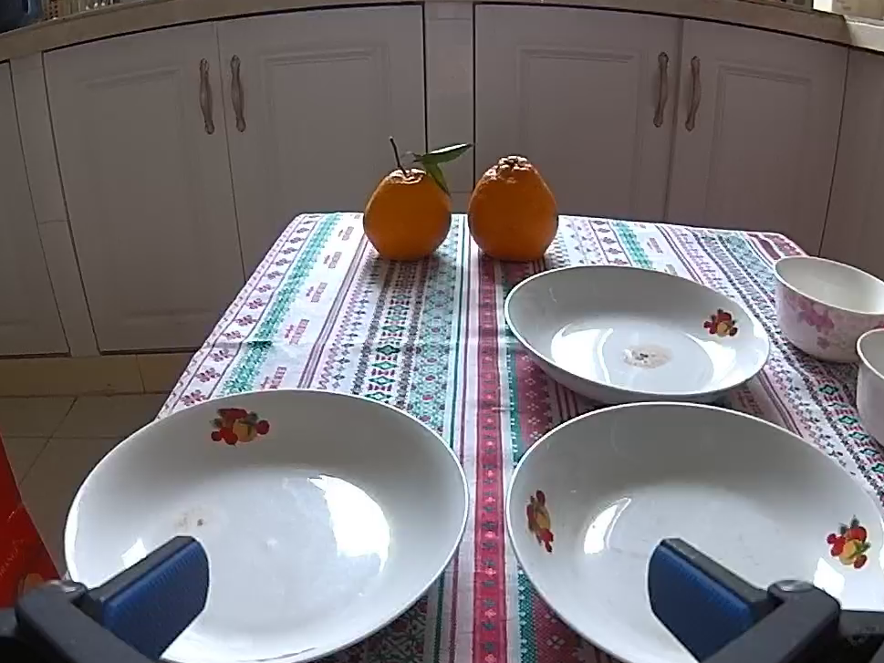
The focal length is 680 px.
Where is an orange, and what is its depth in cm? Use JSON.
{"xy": [511, 208], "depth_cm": 57.2}
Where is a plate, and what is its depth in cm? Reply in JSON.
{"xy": [324, 504], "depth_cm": 33.0}
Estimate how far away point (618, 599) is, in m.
0.27
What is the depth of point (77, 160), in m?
1.17
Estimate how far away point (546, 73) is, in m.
1.12
